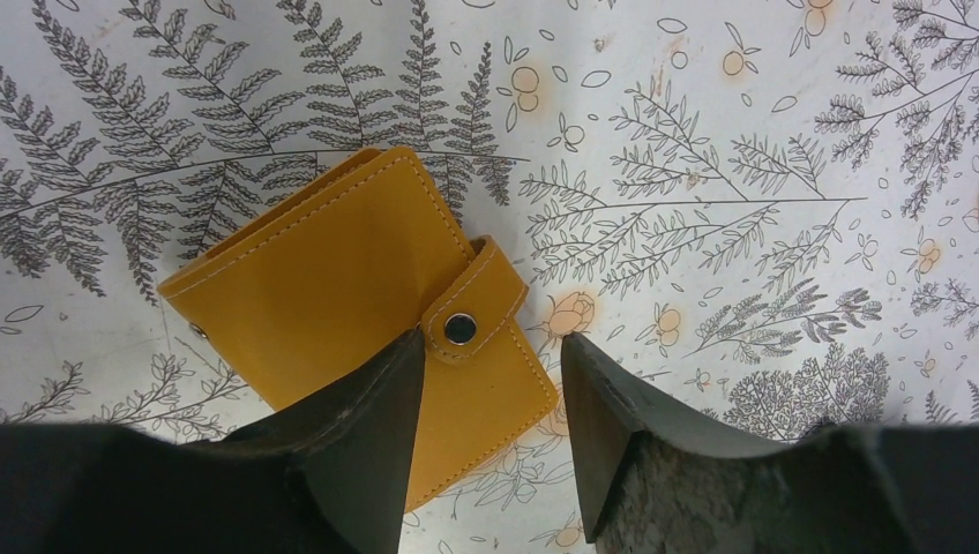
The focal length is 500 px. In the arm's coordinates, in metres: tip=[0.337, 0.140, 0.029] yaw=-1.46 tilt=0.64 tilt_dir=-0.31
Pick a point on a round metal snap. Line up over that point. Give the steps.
Round metal snap: at (460, 323)
Going straight down, the gripper lands at: (489, 340)
Error right in the image: about -0.009 m
Error up in the image: about 0.007 m
Image right, in the arm's axes = (cos(yaw), sin(yaw)) = (cos(-1.46), sin(-1.46)) = (0.111, -0.994)
Image up, in the arm's axes = (-sin(yaw), cos(yaw)) = (0.994, 0.111)
Move = error right * image right + error up * image up = -0.009 * (0.111, -0.994) + 0.007 * (0.994, 0.111) = (0.006, 0.010) m
Goal = tip + move = (0.337, 0.140) + (0.006, 0.010) = (0.343, 0.150) m
Length of the move = sqrt(0.006^2 + 0.010^2) = 0.012 m
Lined up before moving (within 0.02 m)? 0.012 < 0.02, so yes
